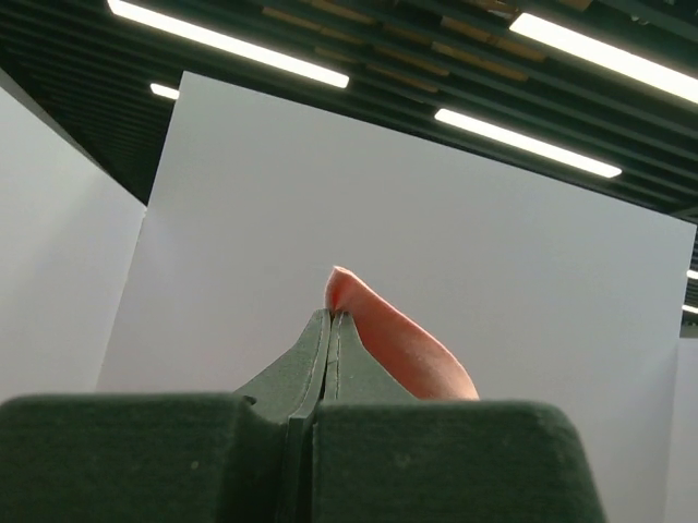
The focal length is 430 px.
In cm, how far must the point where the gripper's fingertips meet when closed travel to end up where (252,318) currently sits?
67.8

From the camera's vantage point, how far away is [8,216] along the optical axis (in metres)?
0.440

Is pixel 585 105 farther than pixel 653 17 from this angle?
Yes

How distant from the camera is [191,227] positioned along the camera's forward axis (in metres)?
0.770

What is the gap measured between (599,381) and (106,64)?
125.10 inches

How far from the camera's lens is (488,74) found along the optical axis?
2337 mm

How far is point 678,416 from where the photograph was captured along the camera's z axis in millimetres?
941

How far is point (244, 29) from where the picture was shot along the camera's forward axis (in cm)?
238.4

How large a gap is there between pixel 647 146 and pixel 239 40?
2533 millimetres

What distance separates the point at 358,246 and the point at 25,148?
1.736 feet

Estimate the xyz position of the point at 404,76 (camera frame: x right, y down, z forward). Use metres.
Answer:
(0.296, -1.076, 2.407)

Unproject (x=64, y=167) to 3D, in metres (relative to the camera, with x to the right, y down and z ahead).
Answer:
(-0.351, -0.122, 0.516)

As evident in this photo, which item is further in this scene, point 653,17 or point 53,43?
point 53,43

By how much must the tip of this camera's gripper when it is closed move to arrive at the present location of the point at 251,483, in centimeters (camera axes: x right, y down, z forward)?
(-0.4, 0.4, -10.5)

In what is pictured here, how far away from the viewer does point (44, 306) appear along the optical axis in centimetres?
53.7

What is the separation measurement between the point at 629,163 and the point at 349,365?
3302 millimetres

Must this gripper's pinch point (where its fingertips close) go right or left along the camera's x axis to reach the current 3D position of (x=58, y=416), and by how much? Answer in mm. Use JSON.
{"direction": "left", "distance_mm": 16}

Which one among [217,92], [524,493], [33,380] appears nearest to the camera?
[524,493]

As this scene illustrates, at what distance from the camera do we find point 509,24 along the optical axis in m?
2.077

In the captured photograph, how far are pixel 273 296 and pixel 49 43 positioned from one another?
9.467ft

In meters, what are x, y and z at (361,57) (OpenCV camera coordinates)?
(0.054, -1.166, 2.362)

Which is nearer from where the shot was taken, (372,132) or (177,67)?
(372,132)

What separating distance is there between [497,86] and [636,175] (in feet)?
4.014

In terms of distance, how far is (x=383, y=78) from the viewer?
248.5cm

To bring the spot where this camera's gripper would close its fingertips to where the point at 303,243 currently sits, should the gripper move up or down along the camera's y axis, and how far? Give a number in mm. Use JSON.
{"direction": "up", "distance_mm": 63}

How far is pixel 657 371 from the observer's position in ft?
3.103

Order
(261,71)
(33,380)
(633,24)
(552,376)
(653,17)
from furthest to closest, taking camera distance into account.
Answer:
(261,71)
(633,24)
(653,17)
(552,376)
(33,380)
